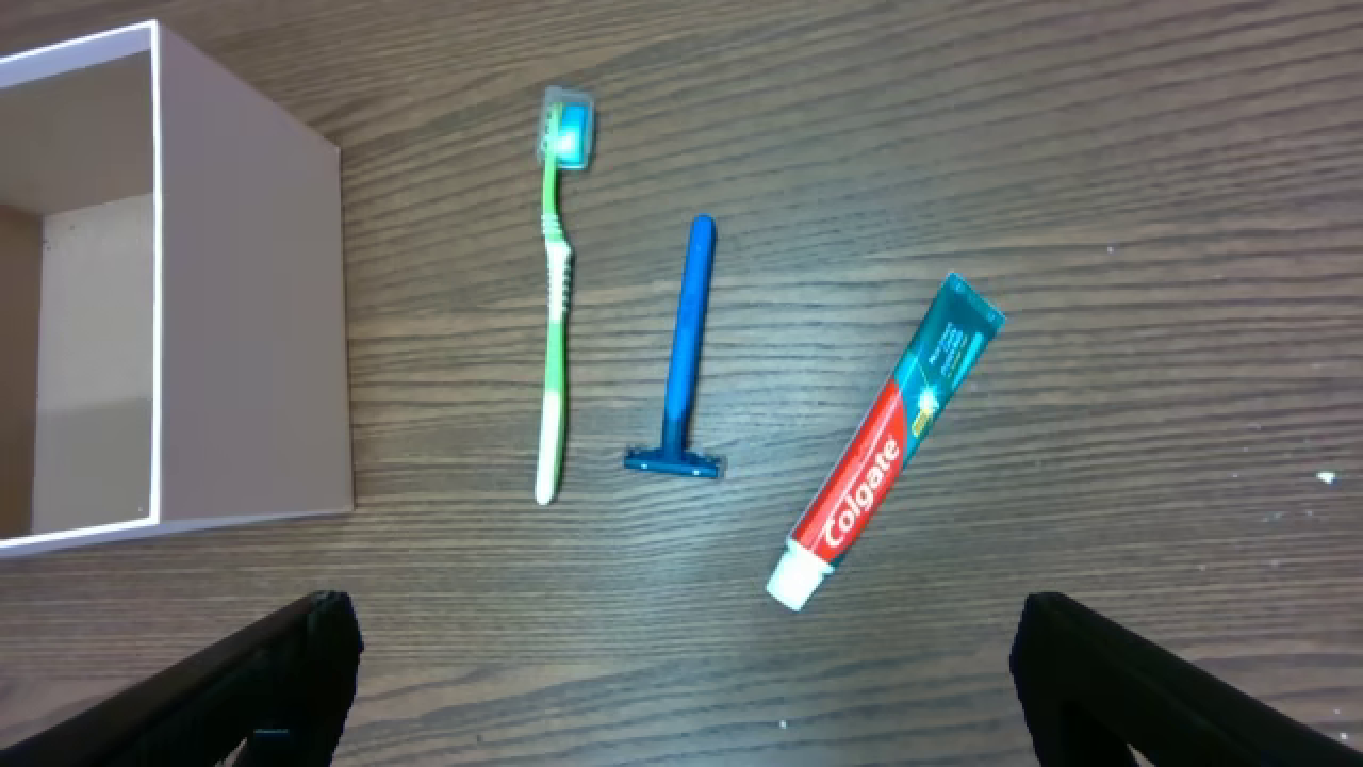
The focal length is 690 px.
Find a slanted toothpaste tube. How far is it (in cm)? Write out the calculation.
Pixel: (963, 320)
Edge pixels: (778, 597), (978, 296)
Span in the image = √((978 − 778)² + (597 − 296)²) = 361 px
Actual span ≈ 14.4 cm
Depth = focal length × actual span ÷ span in the image = 690 × 14.4 ÷ 361 = 27.5 cm
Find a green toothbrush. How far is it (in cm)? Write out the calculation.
Pixel: (565, 118)
Edge pixels: (540, 503), (569, 89)
Span in the image = √((569 − 540)² + (503 − 89)²) = 415 px
Actual span ≈ 19.1 cm
Depth = focal length × actual span ÷ span in the image = 690 × 19.1 ÷ 415 = 31.8 cm
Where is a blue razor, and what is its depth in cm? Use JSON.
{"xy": [665, 459], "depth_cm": 29.1}
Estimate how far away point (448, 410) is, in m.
0.322
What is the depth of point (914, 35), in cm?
30.8
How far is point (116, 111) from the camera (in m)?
0.299
